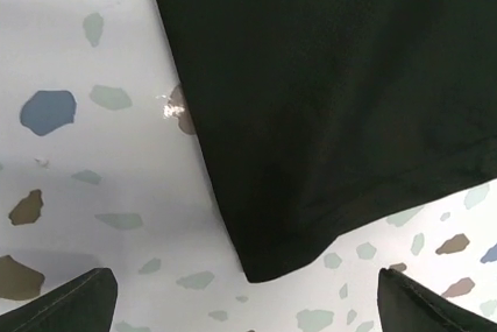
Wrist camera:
the black t-shirt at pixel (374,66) less than 5 centimeters from the end effector fingertips
Answer:
No.
